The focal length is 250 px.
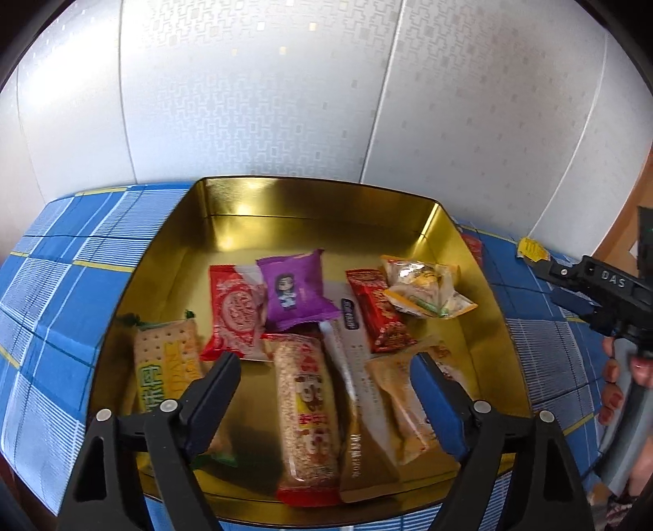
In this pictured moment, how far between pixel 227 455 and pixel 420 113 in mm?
412

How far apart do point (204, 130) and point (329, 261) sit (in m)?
0.27

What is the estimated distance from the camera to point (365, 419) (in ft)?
0.45

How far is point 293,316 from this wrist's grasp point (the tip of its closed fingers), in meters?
0.05

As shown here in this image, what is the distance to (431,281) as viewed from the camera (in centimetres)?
19.9

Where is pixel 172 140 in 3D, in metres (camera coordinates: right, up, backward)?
(-0.236, 0.220, -0.284)

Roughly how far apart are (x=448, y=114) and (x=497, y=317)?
0.924 feet

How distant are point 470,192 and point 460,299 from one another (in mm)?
278

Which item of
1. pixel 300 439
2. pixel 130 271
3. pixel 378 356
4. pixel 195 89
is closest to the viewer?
pixel 300 439

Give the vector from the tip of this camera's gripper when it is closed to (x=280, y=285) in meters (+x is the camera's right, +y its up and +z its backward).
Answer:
(-0.031, 0.034, -0.044)

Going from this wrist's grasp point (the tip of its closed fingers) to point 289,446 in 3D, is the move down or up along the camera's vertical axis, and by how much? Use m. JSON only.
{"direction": "down", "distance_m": 0.054}

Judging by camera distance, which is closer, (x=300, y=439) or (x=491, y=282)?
(x=300, y=439)

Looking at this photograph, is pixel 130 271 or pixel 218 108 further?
pixel 218 108

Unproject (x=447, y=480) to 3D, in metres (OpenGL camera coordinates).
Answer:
(0.088, -0.143, -0.123)

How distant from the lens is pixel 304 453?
0.11m

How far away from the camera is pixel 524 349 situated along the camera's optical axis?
0.679 ft

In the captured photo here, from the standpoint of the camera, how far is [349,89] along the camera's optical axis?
0.25 m

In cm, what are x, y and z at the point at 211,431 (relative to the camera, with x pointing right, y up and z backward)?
(-4.0, -5.1, -7.0)

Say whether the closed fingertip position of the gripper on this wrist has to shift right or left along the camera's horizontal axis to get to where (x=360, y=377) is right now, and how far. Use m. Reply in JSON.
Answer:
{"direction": "right", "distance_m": 0.024}

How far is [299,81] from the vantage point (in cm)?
24.0

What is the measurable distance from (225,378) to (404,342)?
0.14 meters

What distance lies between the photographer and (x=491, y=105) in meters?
0.23

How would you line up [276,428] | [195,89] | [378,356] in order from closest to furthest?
[276,428] < [378,356] < [195,89]

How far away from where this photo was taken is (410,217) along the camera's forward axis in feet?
0.91

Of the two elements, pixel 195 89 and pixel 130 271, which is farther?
pixel 195 89

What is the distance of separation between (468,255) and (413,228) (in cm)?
9.5

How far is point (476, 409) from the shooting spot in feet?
0.22
